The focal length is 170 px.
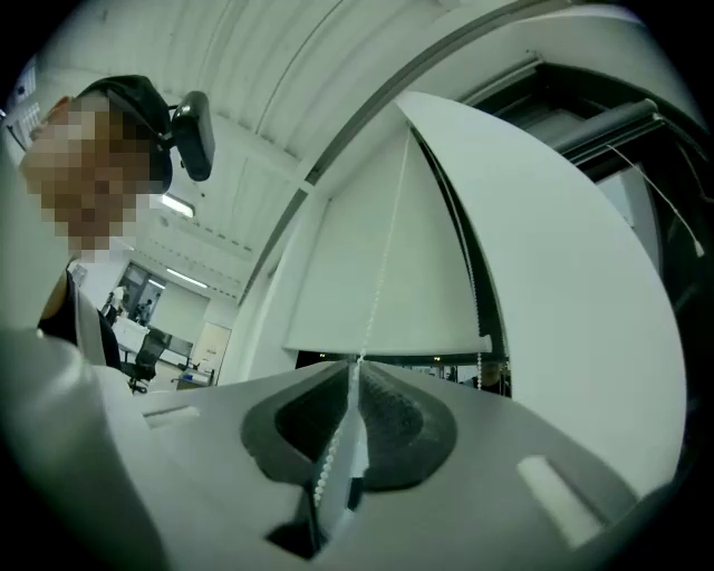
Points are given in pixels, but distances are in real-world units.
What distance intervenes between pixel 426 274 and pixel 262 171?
5.547ft

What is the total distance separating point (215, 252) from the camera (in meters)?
2.55

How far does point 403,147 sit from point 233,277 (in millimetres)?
4123

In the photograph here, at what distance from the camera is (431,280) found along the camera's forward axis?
0.29m

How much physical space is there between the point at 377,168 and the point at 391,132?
279 mm

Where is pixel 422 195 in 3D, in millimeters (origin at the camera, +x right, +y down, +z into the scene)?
(178, -223, 404)

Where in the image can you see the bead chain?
(375,293)

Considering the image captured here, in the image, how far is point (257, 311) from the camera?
2.00 meters

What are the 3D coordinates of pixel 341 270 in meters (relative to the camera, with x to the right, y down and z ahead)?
(-0.046, -0.032, 0.586)

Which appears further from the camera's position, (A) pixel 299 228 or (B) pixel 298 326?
(A) pixel 299 228

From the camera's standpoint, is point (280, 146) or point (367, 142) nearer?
point (367, 142)

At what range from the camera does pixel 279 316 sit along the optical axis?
71.5 centimetres

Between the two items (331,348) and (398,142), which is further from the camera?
(398,142)

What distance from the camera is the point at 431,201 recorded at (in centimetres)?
37.1

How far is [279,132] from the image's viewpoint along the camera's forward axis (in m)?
0.98

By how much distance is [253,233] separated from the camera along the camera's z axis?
2047mm

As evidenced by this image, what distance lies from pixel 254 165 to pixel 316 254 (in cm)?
118.7

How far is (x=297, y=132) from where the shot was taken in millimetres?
984
